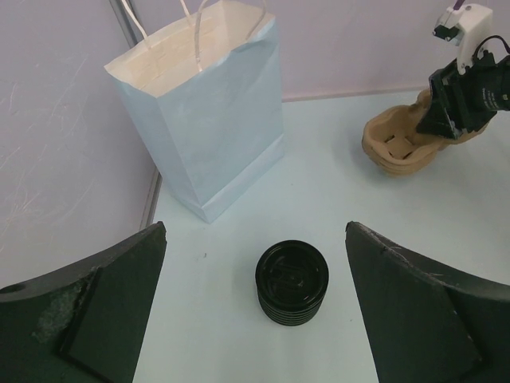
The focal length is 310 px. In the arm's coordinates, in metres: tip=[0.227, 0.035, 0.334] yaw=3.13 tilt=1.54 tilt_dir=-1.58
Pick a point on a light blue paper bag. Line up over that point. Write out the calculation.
Light blue paper bag: pixel (199, 84)
Where the gripper would land: (288, 358)
Error right in the picture ≈ -0.074 m
Error up in the picture ≈ 0.240 m
Picture right, in the arm's axes = (cos(yaw), sin(yaw)) = (cos(3.13), sin(3.13)) = (-1.000, 0.012)
Picture up, in the arm's axes = (-sin(yaw), cos(yaw)) = (-0.012, -1.000)
Move = error right × picture right + error up × picture up = -0.074 × (-1.000, 0.012) + 0.240 × (-0.012, -1.000) = (0.071, -0.241) m
Goal = tip + move = (0.227, 0.035) + (0.071, -0.241) = (0.298, -0.206) m
Length of the move = √(0.071² + (-0.241)²) = 0.251 m
Lined up to begin with (within 0.02 m)? 0.251 ≥ 0.02, so no
